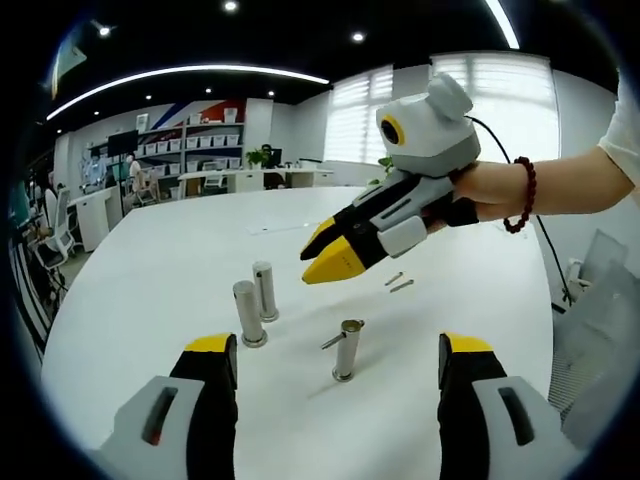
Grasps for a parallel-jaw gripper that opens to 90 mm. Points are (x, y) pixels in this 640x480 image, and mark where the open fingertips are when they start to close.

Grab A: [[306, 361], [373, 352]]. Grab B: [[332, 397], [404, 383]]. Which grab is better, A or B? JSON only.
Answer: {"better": "A", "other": "misses"}

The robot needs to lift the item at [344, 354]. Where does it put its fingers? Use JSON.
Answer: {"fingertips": [[338, 330], [358, 377]]}

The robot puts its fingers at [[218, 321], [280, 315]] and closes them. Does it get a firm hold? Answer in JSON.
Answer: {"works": true}

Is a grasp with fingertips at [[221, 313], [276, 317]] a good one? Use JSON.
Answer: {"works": true}

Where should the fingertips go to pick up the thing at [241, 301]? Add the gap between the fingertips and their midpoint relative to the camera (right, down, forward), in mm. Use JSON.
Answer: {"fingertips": [[220, 313], [277, 312]], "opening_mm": 55, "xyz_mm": [-78, 63, 173]}

